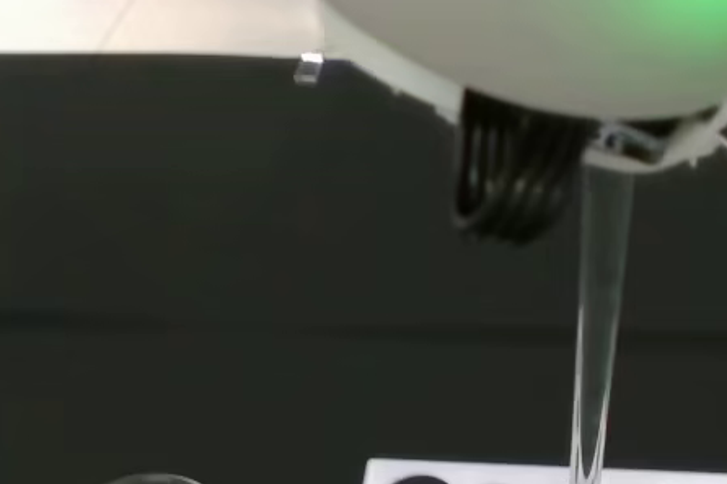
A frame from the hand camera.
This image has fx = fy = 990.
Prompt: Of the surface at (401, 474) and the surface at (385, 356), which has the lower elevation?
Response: It's the surface at (385, 356).

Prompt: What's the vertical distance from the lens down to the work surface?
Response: It's 39.9 centimeters up.

